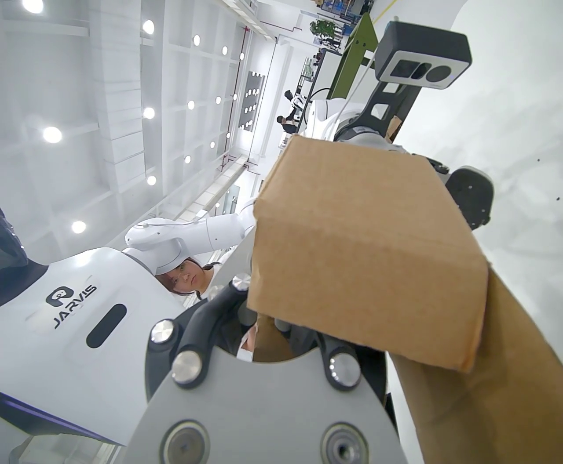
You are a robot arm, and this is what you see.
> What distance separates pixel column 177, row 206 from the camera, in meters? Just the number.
5.589
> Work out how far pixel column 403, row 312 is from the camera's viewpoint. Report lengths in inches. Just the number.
2.2
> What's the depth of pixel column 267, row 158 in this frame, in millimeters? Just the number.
6647
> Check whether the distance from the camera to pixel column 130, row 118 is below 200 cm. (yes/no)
No
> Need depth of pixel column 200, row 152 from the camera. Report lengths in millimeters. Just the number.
6020
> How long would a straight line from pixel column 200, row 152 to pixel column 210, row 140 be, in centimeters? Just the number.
50.0
